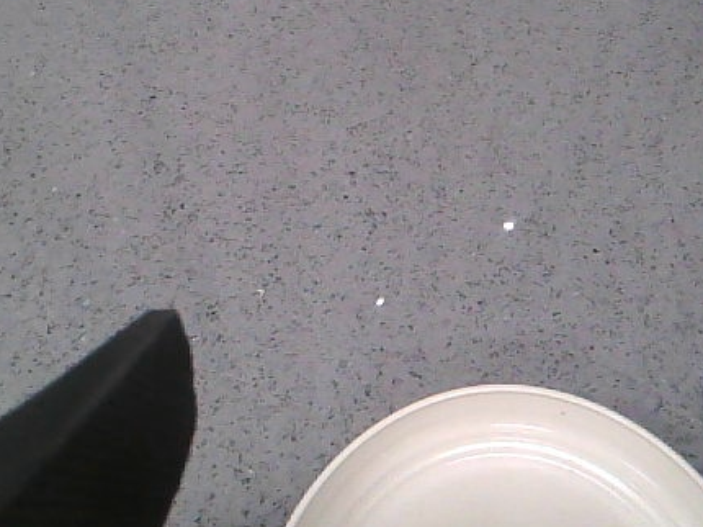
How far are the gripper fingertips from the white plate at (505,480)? ~25.4 centimeters.
